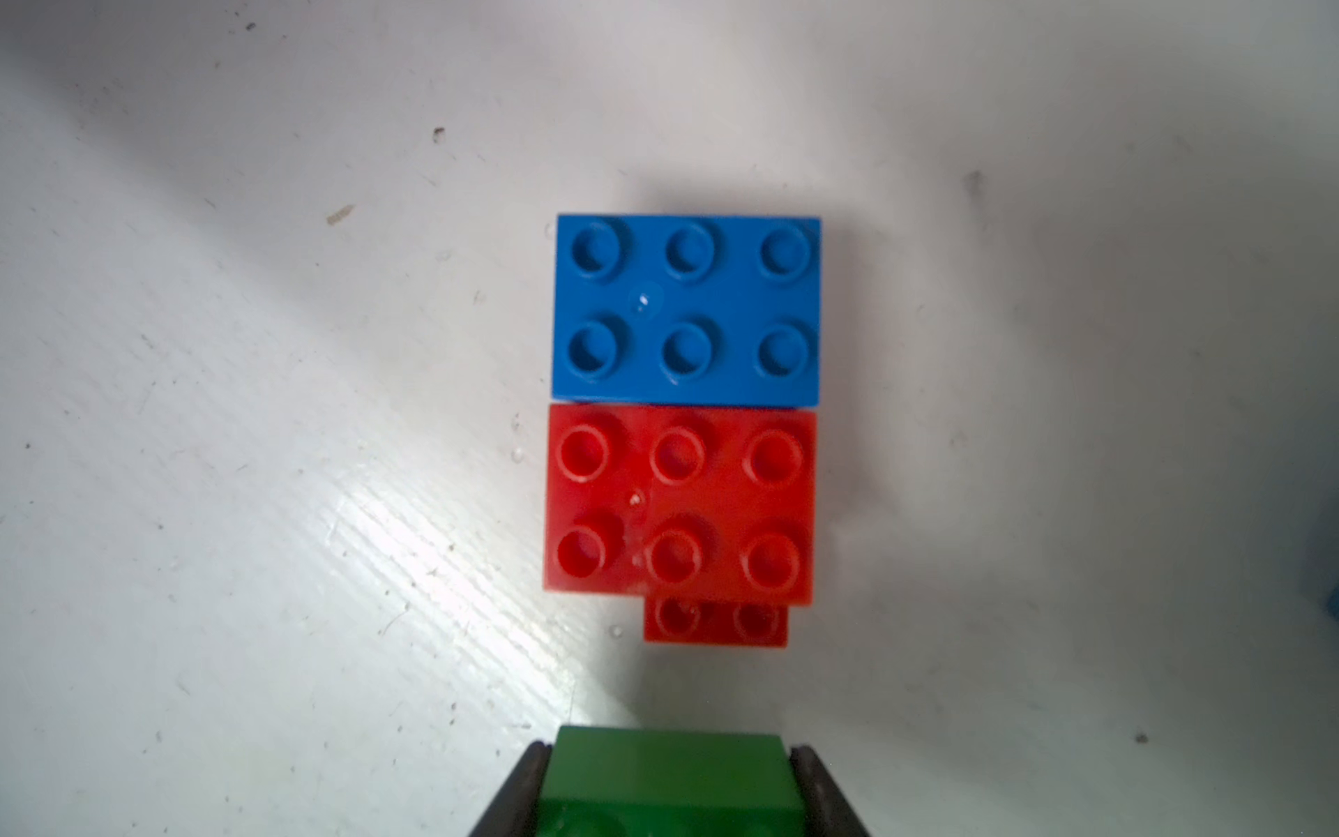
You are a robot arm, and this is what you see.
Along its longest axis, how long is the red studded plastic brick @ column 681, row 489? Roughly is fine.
~5cm
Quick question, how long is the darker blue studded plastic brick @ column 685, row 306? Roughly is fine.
~5cm
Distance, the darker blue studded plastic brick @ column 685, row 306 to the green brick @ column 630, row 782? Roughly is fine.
~7cm
